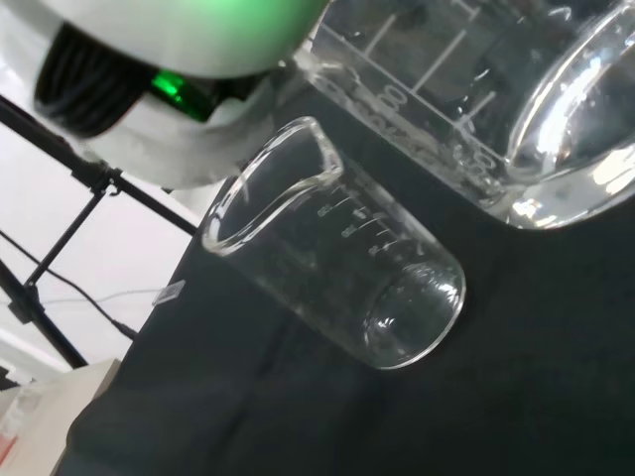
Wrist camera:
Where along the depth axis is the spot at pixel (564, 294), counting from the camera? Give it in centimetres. 22.2cm
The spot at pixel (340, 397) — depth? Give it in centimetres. 27.6cm
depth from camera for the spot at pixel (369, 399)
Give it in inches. 10.3in
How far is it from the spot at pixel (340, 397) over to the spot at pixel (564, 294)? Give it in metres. 0.109m
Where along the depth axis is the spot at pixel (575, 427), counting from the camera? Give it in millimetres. 187mm
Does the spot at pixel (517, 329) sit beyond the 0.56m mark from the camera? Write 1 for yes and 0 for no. 0
